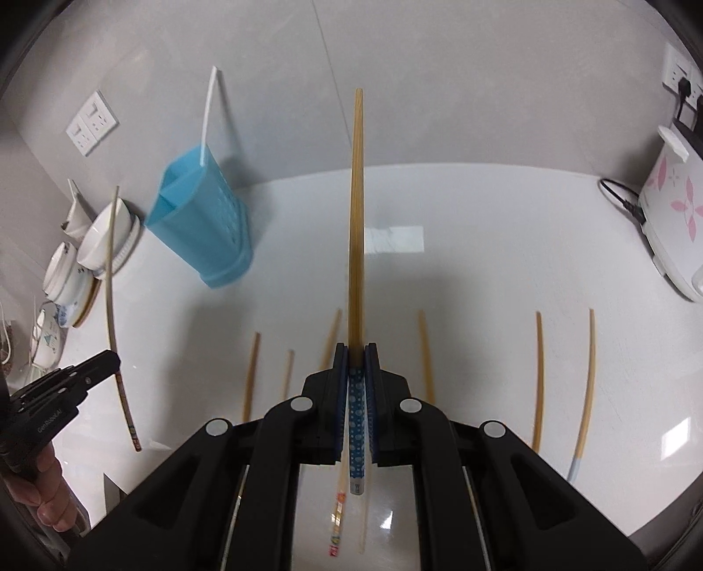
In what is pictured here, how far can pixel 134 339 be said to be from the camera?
12.26 inches

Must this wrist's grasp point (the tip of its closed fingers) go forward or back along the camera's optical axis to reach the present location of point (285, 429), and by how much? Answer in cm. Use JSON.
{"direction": "back", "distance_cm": 6.2}

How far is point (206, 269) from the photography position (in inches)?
11.74

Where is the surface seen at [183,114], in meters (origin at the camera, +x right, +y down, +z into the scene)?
(-0.266, -0.258, 0.283)

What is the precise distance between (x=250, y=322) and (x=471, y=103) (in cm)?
38.8

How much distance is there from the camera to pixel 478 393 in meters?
0.211

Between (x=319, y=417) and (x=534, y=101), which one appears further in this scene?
(x=534, y=101)

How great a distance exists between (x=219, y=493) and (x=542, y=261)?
13.29 inches

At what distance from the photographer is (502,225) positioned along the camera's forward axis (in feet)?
0.968

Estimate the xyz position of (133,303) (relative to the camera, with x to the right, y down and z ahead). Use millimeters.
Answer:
(-393, 33, 350)

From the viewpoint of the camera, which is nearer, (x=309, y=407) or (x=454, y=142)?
(x=309, y=407)

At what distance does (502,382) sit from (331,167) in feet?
1.196

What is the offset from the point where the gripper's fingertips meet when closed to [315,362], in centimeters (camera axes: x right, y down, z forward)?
(-4.3, 3.9, 12.5)

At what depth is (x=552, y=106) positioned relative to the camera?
23.8 centimetres

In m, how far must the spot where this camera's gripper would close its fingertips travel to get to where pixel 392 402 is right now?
0.047

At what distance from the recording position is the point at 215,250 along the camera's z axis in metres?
0.282

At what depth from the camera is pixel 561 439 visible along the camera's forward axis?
167 millimetres

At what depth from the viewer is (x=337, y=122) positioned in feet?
1.046

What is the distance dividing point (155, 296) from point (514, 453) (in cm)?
47.1

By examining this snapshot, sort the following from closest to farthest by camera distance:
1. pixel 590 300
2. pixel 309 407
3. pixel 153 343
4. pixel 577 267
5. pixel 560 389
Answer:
pixel 309 407, pixel 560 389, pixel 590 300, pixel 577 267, pixel 153 343

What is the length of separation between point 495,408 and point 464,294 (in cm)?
11.7

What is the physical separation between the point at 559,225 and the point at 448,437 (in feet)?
1.133

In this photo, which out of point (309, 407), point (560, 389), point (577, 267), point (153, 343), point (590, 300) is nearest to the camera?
point (309, 407)

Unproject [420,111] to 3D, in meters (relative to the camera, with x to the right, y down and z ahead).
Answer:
(0.080, -0.226, 0.295)

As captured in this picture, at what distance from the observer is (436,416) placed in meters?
0.074

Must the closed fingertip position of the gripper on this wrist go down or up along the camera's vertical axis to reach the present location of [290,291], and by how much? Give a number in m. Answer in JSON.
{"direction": "up", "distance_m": 0.029}

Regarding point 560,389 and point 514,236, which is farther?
point 514,236
